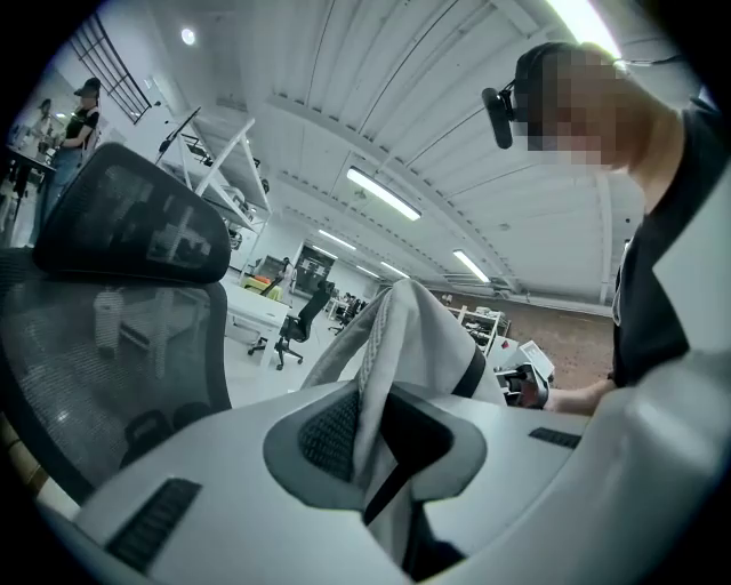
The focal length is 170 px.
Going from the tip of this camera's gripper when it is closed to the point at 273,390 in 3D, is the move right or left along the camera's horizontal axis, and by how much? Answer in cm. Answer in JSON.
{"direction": "left", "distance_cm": 90.5}

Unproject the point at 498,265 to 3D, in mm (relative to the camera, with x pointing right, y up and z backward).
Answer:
(2525, 547, -2850)

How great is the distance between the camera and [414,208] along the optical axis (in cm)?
225.5

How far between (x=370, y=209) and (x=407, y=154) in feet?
5.484

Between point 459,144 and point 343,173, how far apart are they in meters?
1.885

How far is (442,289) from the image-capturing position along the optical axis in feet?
16.190

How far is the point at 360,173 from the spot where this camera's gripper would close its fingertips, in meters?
2.417

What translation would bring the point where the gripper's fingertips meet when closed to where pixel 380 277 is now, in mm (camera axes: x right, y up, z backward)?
(382, 554, -4983)

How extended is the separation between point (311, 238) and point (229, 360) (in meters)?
3.898

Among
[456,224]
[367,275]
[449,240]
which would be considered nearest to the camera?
[456,224]

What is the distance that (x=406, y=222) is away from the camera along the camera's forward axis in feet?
10.795

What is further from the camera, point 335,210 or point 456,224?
point 335,210

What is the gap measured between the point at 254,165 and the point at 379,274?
413.3cm

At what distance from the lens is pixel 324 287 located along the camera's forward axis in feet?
7.215

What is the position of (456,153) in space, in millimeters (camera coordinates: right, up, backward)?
(959, 1524, -1443)

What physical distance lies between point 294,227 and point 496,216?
15.895 feet

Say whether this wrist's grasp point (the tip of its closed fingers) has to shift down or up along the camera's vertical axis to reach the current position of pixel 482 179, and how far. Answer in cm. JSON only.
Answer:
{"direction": "up", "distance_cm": 139.9}

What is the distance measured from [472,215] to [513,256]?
1.260m

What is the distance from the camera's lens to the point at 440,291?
16.306 feet

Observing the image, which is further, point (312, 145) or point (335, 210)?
point (335, 210)

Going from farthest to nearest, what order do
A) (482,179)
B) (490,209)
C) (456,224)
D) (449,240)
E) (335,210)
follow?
(335,210)
(449,240)
(456,224)
(490,209)
(482,179)

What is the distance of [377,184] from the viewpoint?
6.614 feet

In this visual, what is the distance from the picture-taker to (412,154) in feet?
5.637

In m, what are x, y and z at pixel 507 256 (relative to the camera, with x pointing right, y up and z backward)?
(2.632, 0.705, -2.692)

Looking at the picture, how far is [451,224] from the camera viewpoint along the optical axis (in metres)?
2.438

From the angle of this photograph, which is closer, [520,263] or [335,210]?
[520,263]

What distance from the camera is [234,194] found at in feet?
4.916
